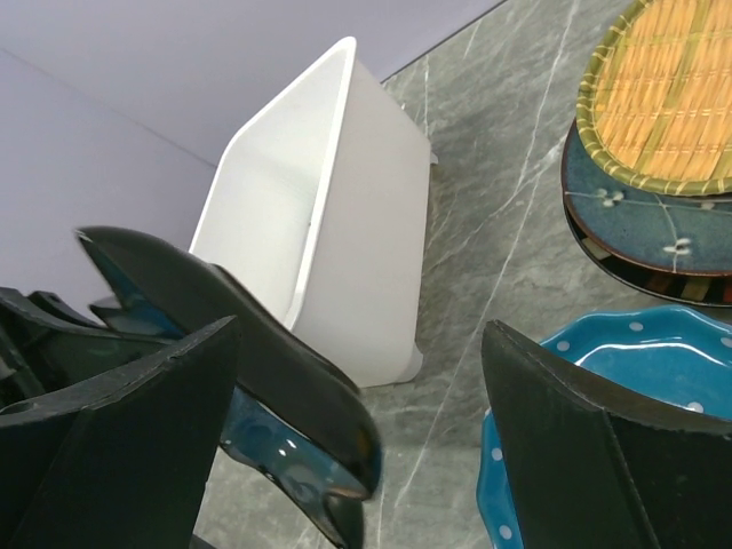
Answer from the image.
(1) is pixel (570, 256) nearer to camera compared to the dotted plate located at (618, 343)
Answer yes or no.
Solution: no
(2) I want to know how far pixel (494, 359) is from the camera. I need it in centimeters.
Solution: About 13.3 centimeters.
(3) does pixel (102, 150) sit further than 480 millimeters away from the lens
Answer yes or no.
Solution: yes
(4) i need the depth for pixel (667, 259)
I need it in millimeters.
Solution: It's roughly 273 millimeters from the lens.
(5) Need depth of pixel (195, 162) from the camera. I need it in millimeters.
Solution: I'd say 1004 millimeters.
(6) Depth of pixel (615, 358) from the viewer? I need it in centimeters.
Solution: 28.0 centimeters or so.
